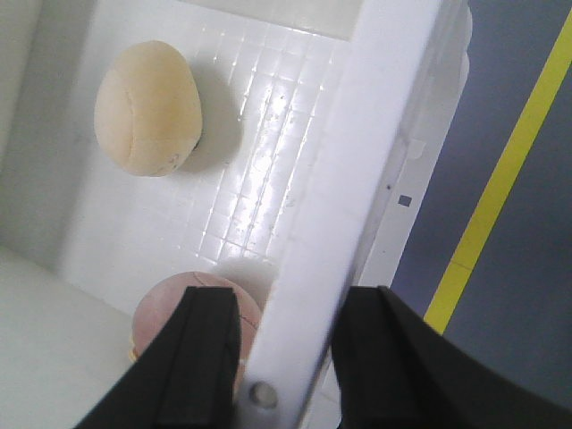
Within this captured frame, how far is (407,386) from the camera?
0.08 metres

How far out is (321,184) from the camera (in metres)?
0.09

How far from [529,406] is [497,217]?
1001 millimetres

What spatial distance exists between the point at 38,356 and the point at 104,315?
0.07 meters

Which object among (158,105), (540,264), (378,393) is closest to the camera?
(378,393)

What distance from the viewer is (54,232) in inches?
15.97

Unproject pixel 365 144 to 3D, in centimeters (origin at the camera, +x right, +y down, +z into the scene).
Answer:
(1.6, -1.1, 8.8)

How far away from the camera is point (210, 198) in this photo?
35.2 centimetres

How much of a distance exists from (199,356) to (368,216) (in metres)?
0.04

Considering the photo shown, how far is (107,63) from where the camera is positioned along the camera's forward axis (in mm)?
375

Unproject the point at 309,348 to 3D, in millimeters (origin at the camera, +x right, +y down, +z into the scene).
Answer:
(5, 28, 85)

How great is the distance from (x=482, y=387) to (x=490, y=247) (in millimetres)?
1000

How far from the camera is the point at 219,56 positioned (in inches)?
13.43

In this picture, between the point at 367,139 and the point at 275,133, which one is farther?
the point at 275,133

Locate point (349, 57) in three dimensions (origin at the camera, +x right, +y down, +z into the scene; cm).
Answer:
(1.3, -2.9, 9.0)

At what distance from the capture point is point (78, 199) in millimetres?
396

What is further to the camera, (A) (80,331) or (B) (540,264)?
(B) (540,264)

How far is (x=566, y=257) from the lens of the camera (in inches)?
34.07

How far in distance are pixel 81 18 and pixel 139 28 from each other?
63 millimetres

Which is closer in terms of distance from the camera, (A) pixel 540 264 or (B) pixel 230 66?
(B) pixel 230 66

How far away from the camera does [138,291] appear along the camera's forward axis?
37.6cm

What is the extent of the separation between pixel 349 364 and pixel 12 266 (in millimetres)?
406

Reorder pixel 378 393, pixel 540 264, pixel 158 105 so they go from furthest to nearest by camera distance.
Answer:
pixel 540 264, pixel 158 105, pixel 378 393
